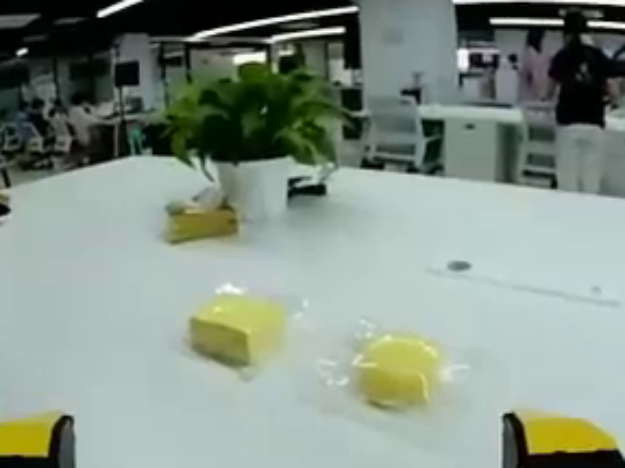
Where in the image can you see a square block? Not visible? Then just say "skip". -> (242, 331)
From the viewpoint of this shot, is the round block under 700 mm away? Yes or no? Not visible? Then just say "skip". -> yes
